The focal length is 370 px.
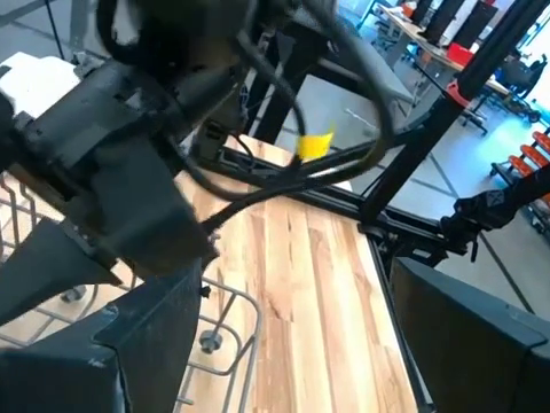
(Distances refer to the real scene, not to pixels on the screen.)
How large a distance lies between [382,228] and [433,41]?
288.8cm

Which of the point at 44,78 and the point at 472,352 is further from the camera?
the point at 44,78

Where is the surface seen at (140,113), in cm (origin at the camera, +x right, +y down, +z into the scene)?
(-6.4, -4.4, 17.5)

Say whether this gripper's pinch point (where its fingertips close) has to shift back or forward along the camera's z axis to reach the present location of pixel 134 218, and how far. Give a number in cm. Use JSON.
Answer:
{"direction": "forward", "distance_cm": 4.9}

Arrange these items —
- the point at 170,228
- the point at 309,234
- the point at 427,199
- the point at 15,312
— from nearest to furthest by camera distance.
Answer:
the point at 170,228 → the point at 15,312 → the point at 309,234 → the point at 427,199

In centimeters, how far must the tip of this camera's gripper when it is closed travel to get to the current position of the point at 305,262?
54.3

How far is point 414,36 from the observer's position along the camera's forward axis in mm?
3134

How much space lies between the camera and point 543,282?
269.3 centimetres

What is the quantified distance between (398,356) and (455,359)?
556 mm

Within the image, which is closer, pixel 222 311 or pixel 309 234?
pixel 222 311

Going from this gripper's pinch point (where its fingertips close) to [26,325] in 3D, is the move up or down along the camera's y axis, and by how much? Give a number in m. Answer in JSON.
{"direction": "down", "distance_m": 0.100}

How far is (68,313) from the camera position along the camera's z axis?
0.395m

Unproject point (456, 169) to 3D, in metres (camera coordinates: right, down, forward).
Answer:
(1.834, -0.376, 3.773)

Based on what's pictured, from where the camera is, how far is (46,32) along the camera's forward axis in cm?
242.3

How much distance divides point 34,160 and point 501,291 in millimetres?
2761

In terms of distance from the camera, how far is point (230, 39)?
158mm

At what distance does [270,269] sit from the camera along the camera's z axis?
596 mm

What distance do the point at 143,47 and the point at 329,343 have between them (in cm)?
47.6

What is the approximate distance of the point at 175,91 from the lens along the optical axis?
18.8 centimetres

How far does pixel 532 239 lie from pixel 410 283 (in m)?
3.836

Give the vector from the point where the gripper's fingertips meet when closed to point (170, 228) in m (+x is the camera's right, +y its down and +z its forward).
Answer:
(-0.053, -0.011, 0.049)

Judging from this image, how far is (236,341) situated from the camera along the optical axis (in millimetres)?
475

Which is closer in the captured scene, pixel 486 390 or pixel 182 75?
pixel 486 390

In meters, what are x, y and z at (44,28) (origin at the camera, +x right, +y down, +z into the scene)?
(-1.544, -1.191, 2.445)

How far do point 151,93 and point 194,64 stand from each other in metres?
0.026

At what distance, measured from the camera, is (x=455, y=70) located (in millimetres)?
2895

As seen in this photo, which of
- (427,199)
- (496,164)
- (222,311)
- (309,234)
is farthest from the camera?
(496,164)
